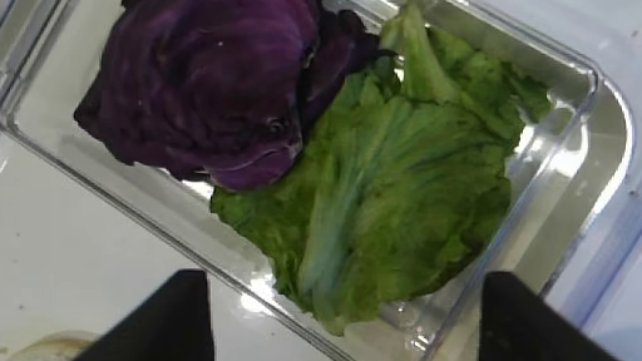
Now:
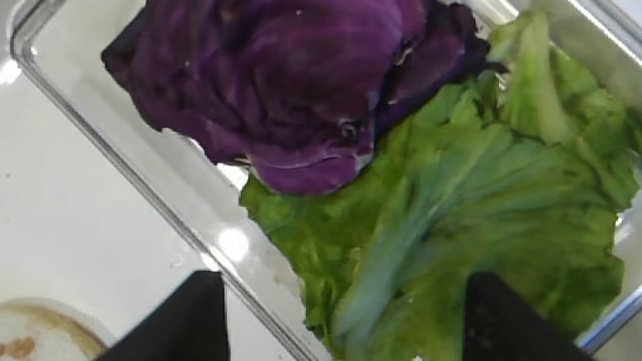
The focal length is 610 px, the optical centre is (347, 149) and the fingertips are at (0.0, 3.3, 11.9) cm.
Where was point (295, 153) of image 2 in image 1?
[240, 155]
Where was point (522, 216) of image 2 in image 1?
[431, 165]
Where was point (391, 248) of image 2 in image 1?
[332, 214]
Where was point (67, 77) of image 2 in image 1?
[50, 139]
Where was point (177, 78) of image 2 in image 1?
[136, 118]
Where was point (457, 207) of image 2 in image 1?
[379, 170]
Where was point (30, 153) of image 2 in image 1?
[33, 210]
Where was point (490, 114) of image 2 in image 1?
[389, 91]
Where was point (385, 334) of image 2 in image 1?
[346, 285]
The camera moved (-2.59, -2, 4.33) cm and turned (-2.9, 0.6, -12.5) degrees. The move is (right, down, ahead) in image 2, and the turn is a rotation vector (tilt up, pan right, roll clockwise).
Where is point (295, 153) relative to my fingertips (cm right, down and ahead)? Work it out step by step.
Match in image 1: (240, 155)
Lens distortion: small
Without the rotation = (240, 155) rotated by (2.9, -0.6, 12.5) degrees = (238, 100)
Disparity in x = 238 - 295 = -57 px
Pixels from centre = 238 - 347 = -109 px
Depth = (focal length * move right - pixels from centre * move ahead) / disparity = (610 * (-2.59) - (-109) * 4.33) / (-57) = (-1579.9 - (-471.97)) / (-57) = -1107.93 / (-57) = 19.4 cm
Right of the camera = (x - centre x) * depth / focal length = (295 - 347) * 19.4 / 610 = -1.7 cm
Down from the camera = (y - centre y) * depth / focal length = (153 - 149) * 19.4 / 610 = 0.1 cm
Offset = (right, down, depth) - fingertips = (-1.7, 0.1, 19.4) - (0.0, 3.3, 11.9) = (-1.7, -3.2, 7.5) cm
Is that point where the fingertips would close? no
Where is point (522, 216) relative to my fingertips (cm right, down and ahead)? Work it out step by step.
Match in image 1: (431, 165)
Lens distortion: small
Without the rotation = (431, 165) rotated by (2.9, -0.6, 12.5) degrees = (422, 151)
Disparity in x = 422 - 522 = -100 px
Pixels from centre = 422 - 347 = 75 px
Depth = (focal length * move right - pixels from centre * move ahead) / disparity = (610 * (-2.59) - 75 * 4.33) / (-100) = (-1579.9 - 324.75) / (-100) = -1904.65 / (-100) = 19.0 cm
Right of the camera = (x - centre x) * depth / focal length = (522 - 347) * 19.0 / 610 = 5.5 cm
Down from the camera = (y - centre y) * depth / focal length = (216 - 149) * 19.0 / 610 = 2.1 cm
Offset = (right, down, depth) - fingertips = (5.5, 2.1, 19.0) - (0.0, 3.3, 11.9) = (5.5, -1.2, 7.1) cm
Is that point where the fingertips would close? no
